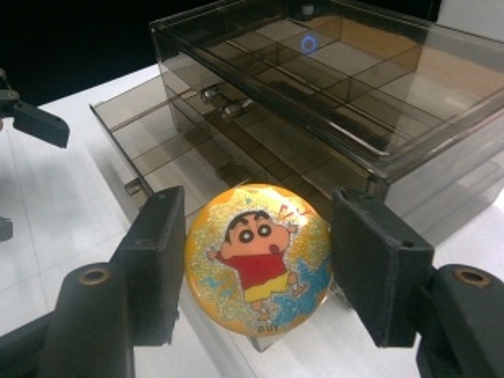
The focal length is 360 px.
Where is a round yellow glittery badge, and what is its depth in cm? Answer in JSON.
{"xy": [258, 248], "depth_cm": 9.0}
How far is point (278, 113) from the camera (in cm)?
17.3
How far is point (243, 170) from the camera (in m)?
0.243
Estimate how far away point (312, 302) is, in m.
0.090
